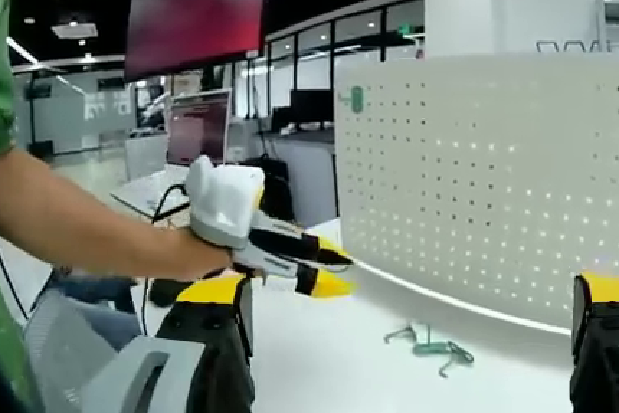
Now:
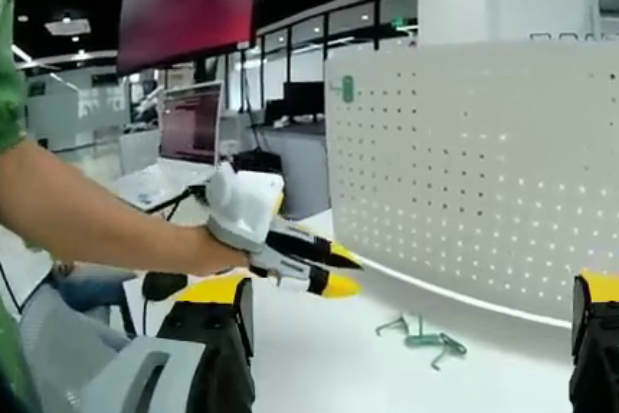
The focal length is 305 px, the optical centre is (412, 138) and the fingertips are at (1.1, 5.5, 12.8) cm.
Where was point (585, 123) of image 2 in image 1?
[591, 134]
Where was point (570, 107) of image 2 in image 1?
[577, 118]
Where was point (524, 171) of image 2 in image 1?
[532, 182]
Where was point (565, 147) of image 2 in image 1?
[571, 158]
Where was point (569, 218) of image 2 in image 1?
[575, 227]
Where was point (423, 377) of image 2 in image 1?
[430, 385]
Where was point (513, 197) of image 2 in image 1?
[521, 208]
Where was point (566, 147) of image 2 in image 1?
[573, 158]
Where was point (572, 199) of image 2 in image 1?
[578, 209]
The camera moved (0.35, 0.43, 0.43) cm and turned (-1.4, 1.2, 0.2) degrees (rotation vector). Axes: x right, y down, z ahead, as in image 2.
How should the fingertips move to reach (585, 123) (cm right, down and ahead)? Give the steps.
In image 1: (591, 134)
Lens distortion: too large to triangulate
Depth: about 29.6 cm
Right of the camera: about 19.0 cm
Down from the camera: about -1.7 cm
Offset = (right, down, depth) - fingertips = (19.0, -1.7, 29.6) - (1.1, 5.5, 12.8) = (17.9, -7.2, 16.8) cm
Would the fingertips close on that exact spot? no
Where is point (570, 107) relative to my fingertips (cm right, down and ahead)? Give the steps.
In image 1: (577, 118)
Lens distortion: too large to triangulate
Depth: about 30.3 cm
Right of the camera: about 17.5 cm
Down from the camera: about -3.5 cm
Offset = (right, down, depth) - fingertips = (17.5, -3.5, 30.3) - (1.1, 5.5, 12.8) = (16.4, -9.0, 17.5) cm
Would the fingertips close on that exact spot? no
